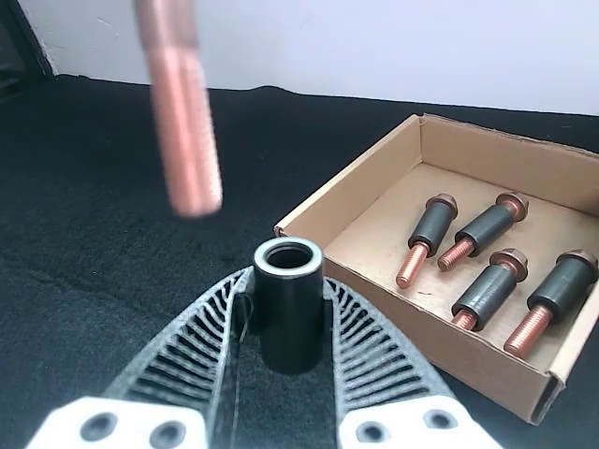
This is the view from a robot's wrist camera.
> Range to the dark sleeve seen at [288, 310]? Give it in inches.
4.5 inches from the camera.
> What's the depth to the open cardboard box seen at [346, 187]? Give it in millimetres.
273 millimetres, roughly.
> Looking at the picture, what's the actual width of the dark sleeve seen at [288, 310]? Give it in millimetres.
It measures about 19 millimetres.
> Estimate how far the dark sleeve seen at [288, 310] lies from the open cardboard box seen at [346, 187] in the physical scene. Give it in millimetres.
~169 millimetres
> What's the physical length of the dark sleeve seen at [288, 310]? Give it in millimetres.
My estimate is 42 millimetres.
